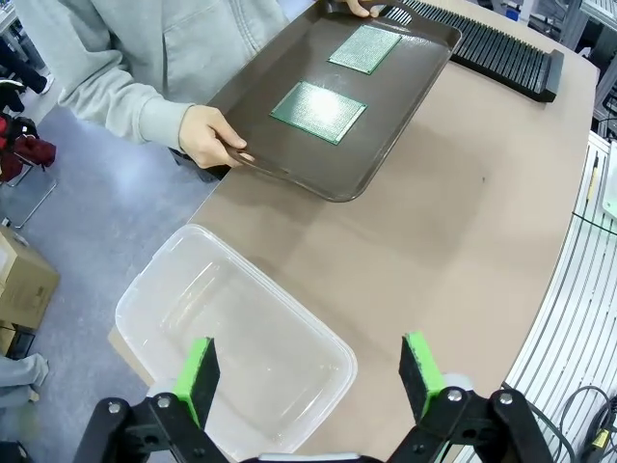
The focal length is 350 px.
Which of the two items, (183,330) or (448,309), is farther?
(183,330)

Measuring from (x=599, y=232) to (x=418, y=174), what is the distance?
50.3 centimetres

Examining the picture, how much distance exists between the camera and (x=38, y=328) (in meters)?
1.507

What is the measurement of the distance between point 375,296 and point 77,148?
7.580 ft

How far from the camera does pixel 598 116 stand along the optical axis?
4.382 feet

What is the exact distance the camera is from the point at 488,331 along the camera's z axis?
0.469 meters

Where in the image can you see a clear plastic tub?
[152,282]

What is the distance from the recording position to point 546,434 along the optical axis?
1.619 ft

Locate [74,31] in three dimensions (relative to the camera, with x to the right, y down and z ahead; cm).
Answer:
(-36.3, -31.8, 38.3)

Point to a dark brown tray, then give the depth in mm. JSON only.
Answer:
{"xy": [410, 92], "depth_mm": 453}

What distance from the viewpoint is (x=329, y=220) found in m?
0.570

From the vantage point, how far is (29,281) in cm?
138.6

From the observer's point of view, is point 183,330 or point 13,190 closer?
point 183,330

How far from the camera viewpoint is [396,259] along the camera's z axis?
53.1cm

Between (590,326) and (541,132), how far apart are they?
1.388 feet

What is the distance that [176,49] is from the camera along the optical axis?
0.507 metres

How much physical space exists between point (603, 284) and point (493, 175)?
394 millimetres

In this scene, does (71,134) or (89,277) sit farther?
(71,134)

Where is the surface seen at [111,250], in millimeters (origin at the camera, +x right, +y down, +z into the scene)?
(-1021, 72, 1602)
